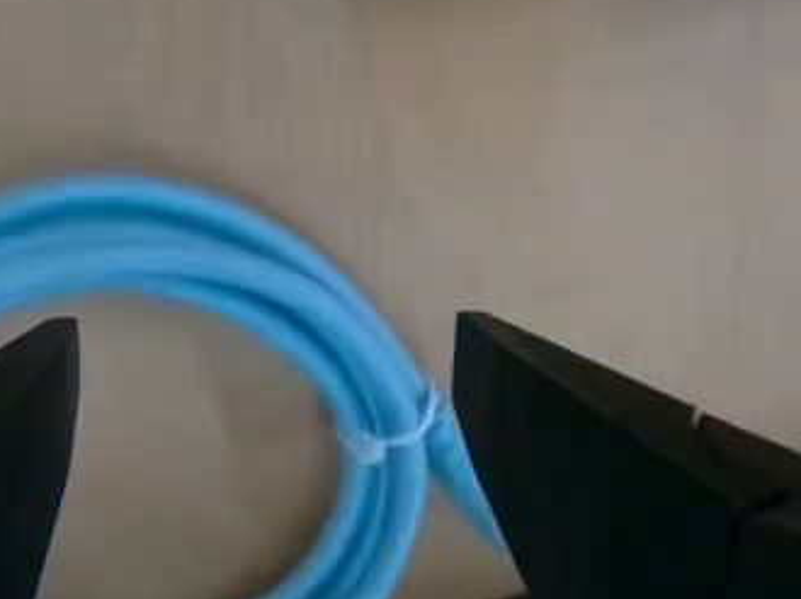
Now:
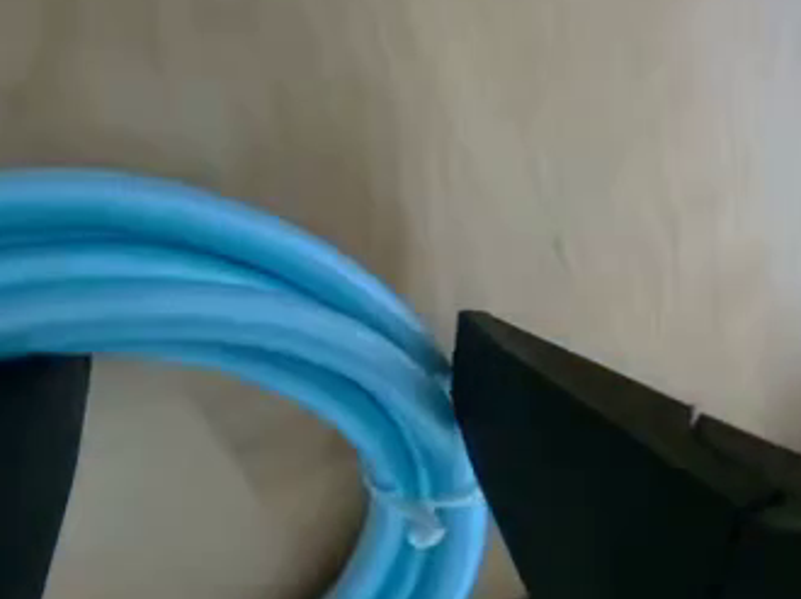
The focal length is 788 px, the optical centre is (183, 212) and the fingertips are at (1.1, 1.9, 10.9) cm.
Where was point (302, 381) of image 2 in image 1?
[289, 333]
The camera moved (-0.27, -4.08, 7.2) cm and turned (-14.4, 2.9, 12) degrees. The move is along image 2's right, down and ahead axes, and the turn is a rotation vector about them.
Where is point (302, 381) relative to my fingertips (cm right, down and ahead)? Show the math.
Same point in image 1: (289, 333)
Lens distortion: small
With the camera's turn undone = (289, 333) rotated by (14.4, -2.9, -12) degrees = (250, 115)
Shift in y = 115 − 381 = -266 px
Pixels from centre = 115 − 212 = -97 px
Depth = (focal length × move down − pixels from centre × move ahead) ÷ shift = (788 × (-4.08) − (-97) × 7.2) ÷ (-266) = (-3215.04 − (-698.4)) ÷ (-266) = -2516.64 ÷ (-266) = 9.5 cm
Right of the camera = (x − centre x) × depth ÷ focal length = (302 − 183) × 9.5 ÷ 788 = 1.4 cm
Down from the camera = (y − centre y) × depth ÷ focal length = (381 − 212) × 9.5 ÷ 788 = 2.0 cm
Offset = (right, down, depth) − fingertips = (1.4, 2.0, 9.5) − (1.1, 1.9, 10.9) = (0.3, 0.1, -1.4) cm
Between the fingers? yes
